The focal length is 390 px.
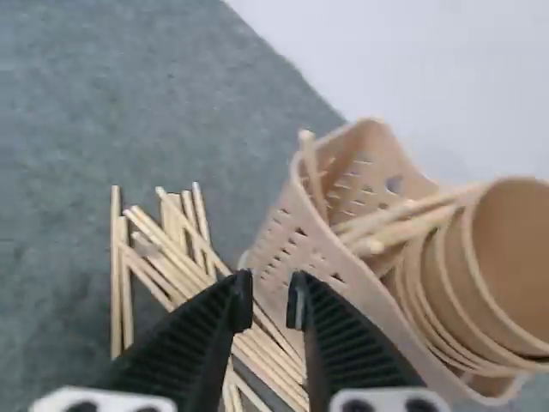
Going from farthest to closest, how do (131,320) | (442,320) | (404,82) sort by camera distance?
1. (404,82)
2. (131,320)
3. (442,320)

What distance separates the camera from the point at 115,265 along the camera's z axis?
30.2cm

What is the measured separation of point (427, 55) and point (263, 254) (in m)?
0.23

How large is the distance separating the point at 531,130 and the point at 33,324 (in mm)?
417

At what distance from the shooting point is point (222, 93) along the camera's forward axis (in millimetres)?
412

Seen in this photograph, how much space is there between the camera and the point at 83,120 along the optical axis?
352 millimetres

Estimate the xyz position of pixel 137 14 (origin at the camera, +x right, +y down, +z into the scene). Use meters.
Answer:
(-0.159, -0.212, 0.427)

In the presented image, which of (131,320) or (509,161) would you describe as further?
(509,161)

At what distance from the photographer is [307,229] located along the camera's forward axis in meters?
0.20

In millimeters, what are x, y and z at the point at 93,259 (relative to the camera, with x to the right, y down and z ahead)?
(-147, 41, 302)

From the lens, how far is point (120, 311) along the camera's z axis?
0.29 metres

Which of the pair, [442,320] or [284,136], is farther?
[284,136]

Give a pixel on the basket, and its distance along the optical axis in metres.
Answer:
[335,207], 0.284 metres

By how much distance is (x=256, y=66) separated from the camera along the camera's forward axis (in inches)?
17.45

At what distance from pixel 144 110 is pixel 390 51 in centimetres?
24.3

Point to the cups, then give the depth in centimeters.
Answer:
(488, 257), 20.4 centimeters

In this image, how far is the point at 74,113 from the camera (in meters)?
0.35

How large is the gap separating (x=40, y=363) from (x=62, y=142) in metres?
0.18

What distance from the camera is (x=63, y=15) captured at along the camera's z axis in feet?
1.30
